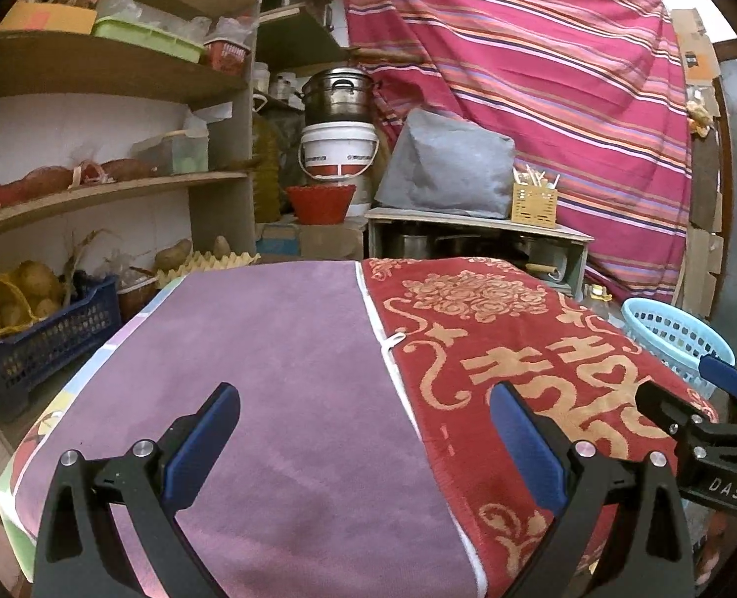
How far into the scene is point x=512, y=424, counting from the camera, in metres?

0.091 metres.

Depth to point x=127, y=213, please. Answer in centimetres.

63.6 centimetres.

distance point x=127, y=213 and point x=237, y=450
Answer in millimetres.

818 millimetres.

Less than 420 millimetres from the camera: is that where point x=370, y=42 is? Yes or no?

No.

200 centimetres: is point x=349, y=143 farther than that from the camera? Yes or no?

No.

